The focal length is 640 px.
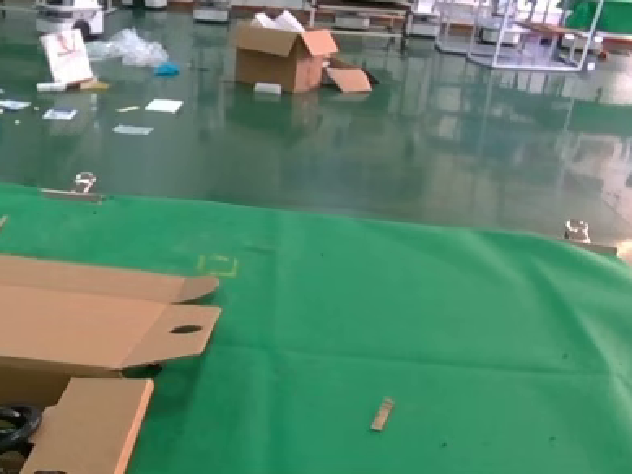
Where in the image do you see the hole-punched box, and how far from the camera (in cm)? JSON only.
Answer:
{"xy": [82, 434], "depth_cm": 33.4}

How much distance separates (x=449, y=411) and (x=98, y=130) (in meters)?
2.96

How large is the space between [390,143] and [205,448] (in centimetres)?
302.6

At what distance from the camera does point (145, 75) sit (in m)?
4.00

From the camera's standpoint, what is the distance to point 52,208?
27.38 inches

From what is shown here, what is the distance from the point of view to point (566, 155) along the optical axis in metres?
3.40

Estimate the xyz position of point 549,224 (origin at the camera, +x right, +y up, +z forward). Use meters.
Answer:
(0.929, 0.051, 2.655)

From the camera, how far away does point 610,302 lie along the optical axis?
2.079ft

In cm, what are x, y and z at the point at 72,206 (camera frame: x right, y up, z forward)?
(-27.9, 3.4, 70.5)

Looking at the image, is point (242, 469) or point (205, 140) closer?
point (242, 469)

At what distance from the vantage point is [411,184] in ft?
9.55

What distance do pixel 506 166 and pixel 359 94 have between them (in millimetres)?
1224

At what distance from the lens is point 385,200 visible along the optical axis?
2.72 m

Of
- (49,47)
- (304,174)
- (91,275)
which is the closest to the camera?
(91,275)

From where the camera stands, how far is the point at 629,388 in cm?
52.0

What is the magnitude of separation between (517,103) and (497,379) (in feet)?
12.98

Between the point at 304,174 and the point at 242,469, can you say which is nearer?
the point at 242,469

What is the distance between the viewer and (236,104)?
3685mm
